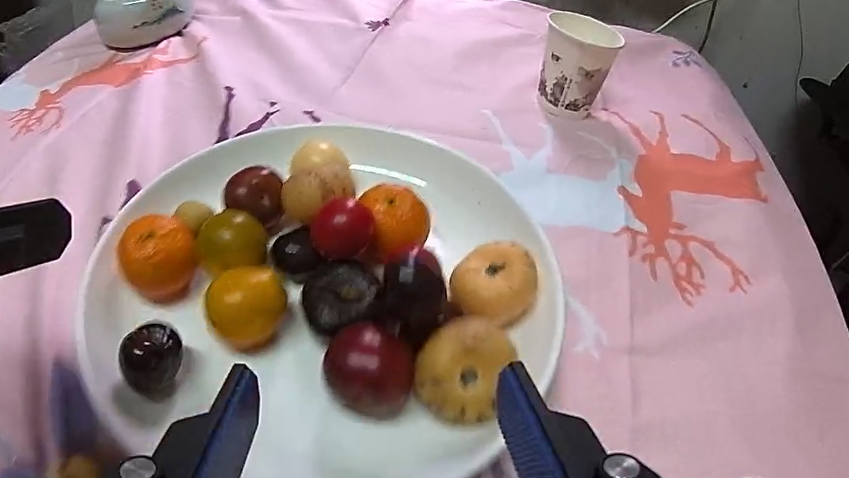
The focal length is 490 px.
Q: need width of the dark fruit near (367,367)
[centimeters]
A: 4.0 cm
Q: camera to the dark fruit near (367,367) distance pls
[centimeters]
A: 20.1 cm
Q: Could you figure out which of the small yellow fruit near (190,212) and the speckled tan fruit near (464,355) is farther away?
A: the small yellow fruit
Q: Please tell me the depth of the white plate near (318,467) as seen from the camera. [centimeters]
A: 20.0 cm
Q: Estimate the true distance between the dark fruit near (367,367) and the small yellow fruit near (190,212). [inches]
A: 5.7 in
